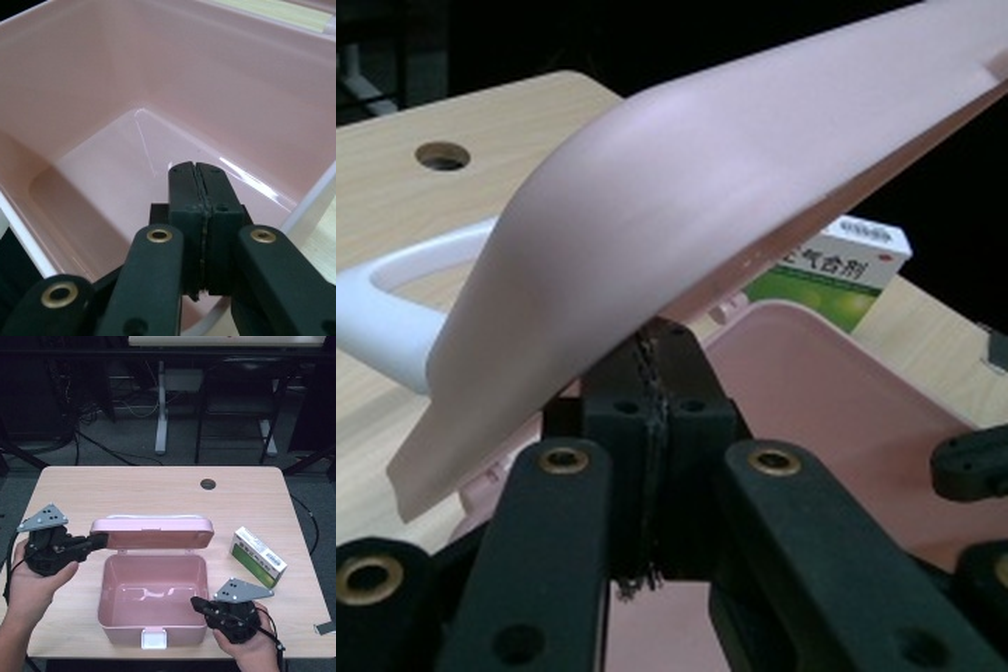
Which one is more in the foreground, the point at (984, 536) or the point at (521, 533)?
the point at (521, 533)
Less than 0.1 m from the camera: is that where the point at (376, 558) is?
yes
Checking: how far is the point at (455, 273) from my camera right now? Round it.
0.44 m
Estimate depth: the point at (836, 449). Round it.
0.33 m
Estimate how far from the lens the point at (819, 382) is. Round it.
0.32 m
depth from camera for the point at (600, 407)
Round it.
0.08 m
